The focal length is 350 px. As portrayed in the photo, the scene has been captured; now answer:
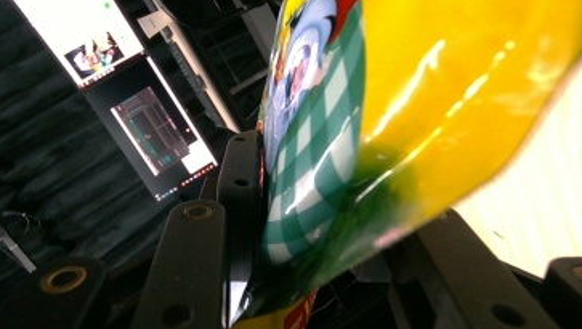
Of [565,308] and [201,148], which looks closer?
[565,308]

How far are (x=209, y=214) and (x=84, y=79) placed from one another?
5.583 feet

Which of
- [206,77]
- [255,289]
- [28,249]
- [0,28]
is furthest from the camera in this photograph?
[28,249]

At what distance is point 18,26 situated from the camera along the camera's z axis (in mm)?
1703

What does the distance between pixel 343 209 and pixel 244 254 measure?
35 mm

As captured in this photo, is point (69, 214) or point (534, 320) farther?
point (69, 214)

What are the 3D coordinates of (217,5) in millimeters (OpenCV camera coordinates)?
(-241, -516, 1113)

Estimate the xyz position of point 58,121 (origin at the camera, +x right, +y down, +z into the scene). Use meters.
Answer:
(-1.271, -0.236, 1.827)

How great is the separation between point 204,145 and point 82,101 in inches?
30.81

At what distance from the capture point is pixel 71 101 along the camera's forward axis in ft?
5.988

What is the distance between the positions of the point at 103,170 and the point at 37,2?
0.907 m

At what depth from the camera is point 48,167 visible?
1.855 meters

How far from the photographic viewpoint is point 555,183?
0.319m

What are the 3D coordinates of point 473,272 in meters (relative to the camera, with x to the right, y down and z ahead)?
(0.033, 0.019, 0.064)

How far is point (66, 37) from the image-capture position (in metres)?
1.417

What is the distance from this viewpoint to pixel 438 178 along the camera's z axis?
50 mm

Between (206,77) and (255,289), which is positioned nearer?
(255,289)

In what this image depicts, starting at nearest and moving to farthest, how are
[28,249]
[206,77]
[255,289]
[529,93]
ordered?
[529,93], [255,289], [206,77], [28,249]

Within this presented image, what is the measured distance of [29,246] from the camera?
1.897 metres

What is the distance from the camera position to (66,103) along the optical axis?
1.820 metres

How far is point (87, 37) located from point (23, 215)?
44.28 inches

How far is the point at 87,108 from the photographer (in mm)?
1851

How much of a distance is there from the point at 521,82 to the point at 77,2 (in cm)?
176.4
